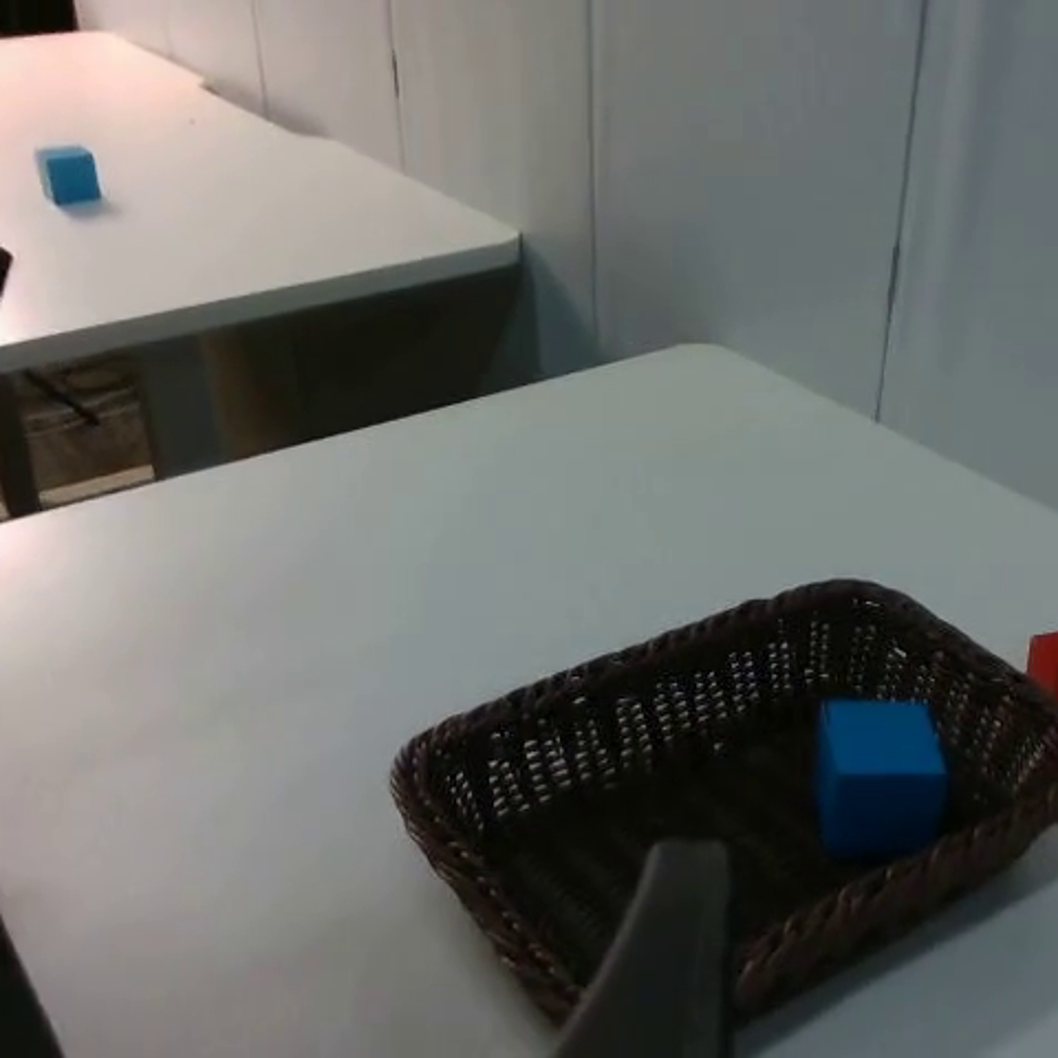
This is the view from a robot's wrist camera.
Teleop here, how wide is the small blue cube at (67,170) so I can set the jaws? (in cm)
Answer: ~5.7 centimeters
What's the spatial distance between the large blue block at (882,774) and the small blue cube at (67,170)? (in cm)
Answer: ~121.9 centimeters
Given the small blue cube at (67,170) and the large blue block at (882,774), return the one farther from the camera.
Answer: the small blue cube
